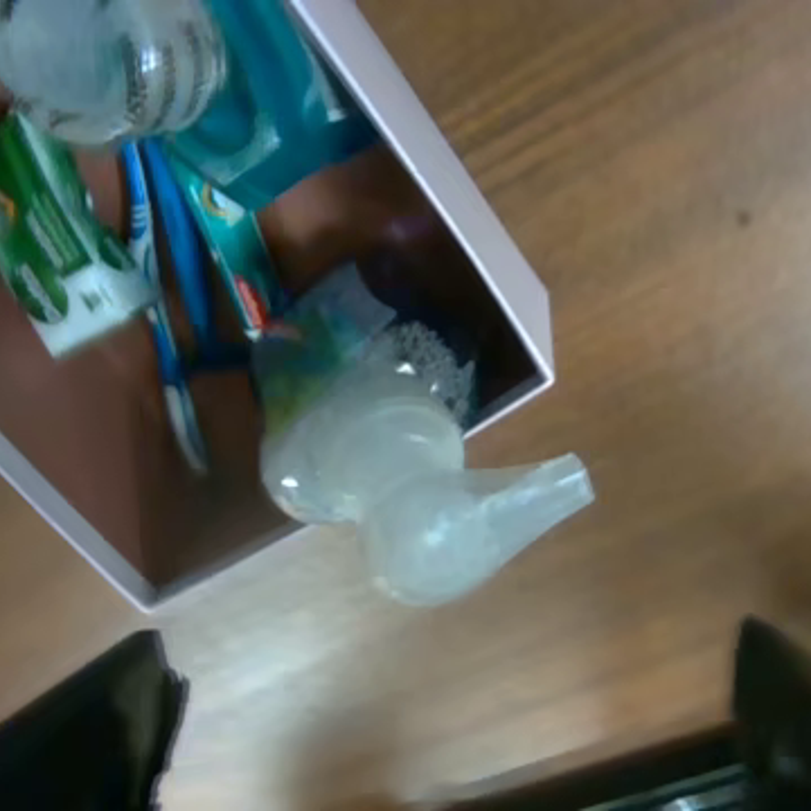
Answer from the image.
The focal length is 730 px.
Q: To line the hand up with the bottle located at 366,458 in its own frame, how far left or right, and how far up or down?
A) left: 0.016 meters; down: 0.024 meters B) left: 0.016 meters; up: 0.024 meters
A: A)
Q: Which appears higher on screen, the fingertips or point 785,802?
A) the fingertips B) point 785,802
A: A)
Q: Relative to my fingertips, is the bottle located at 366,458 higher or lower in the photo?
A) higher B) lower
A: A)
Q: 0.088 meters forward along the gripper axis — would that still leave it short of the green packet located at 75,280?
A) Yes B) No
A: A)
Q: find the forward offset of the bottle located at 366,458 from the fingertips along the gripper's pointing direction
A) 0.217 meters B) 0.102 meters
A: B)
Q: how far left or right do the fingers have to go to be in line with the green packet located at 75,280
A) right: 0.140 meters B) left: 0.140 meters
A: B)
